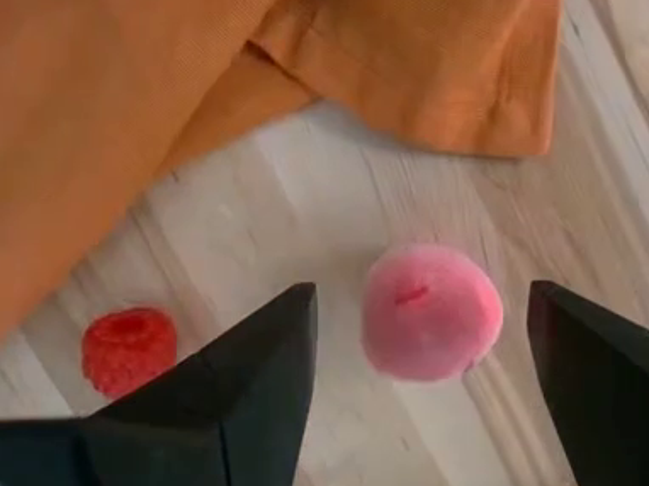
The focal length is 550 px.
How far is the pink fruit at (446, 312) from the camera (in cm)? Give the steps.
Physical size ≈ 3.0 cm
Opposite edges: (362, 312), (502, 312)
Size in the image = 502 - 362 = 140 px
Depth = focal length × physical size / size in the image = 550 × 3.0 / 140 = 11.8 cm
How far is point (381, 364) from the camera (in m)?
0.122
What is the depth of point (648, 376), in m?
0.067
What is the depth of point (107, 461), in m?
0.038
